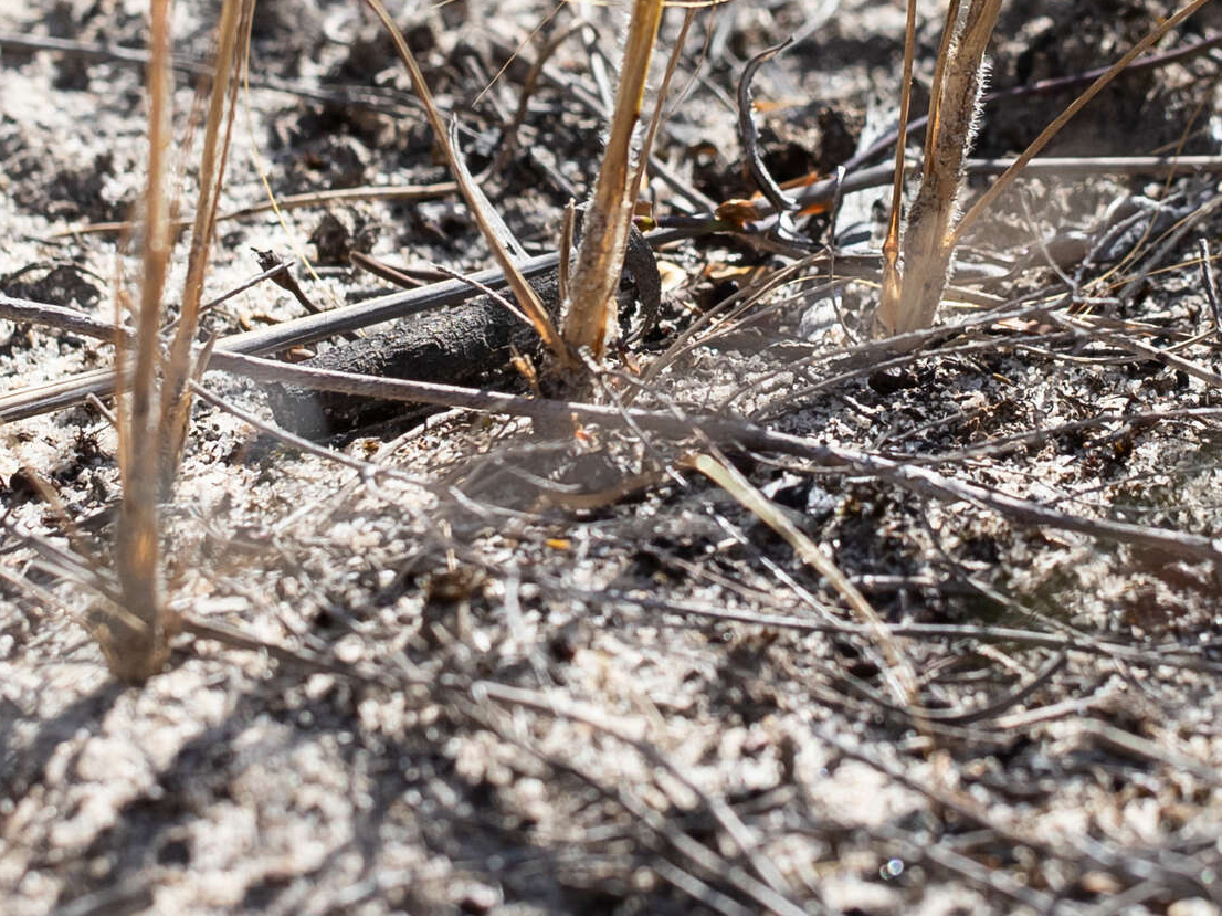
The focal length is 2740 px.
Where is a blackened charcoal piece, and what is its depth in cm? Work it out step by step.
Pixel: (448, 354)
Endpoints: (272, 418), (661, 277)
Apparent size = √((661 − 272)² + (418 − 277)²) = 414 px
Real size ≈ 5.0 cm
Distance from the camera = focal length × real size ÷ apparent size = 2740 × 5.0 ÷ 414 = 33.1 cm
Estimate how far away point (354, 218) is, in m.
0.37
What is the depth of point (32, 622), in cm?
29.7
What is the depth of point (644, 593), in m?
0.29
